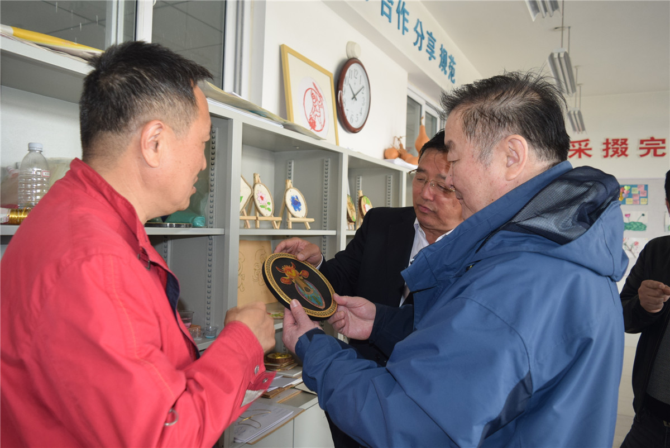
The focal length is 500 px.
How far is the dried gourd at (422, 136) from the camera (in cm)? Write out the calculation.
Edge pixels: (423, 117), (415, 149)
True span ≈ 24.5 cm
Span in the image = √((423 − 415)² + (149 − 117)²) = 33 px
Depth = focal length × true span ÷ span in the image = 500 × 24.5 ÷ 33 = 371.2 cm
